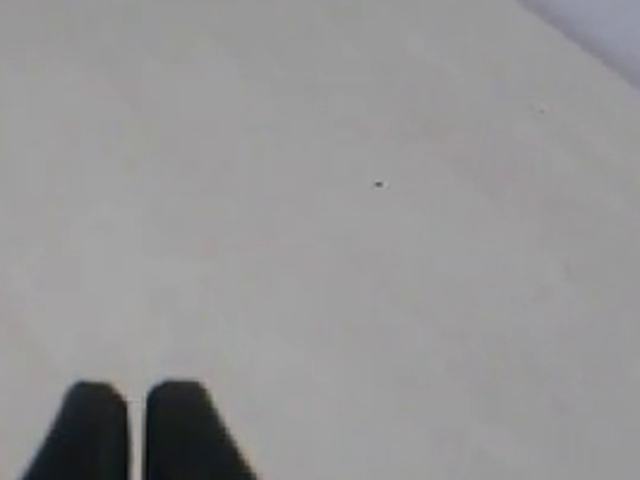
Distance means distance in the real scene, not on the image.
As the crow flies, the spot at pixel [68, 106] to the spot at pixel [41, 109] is 9mm.
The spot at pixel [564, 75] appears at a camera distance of 481mm.
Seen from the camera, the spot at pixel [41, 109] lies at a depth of 393mm.
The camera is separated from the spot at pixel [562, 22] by 506mm.
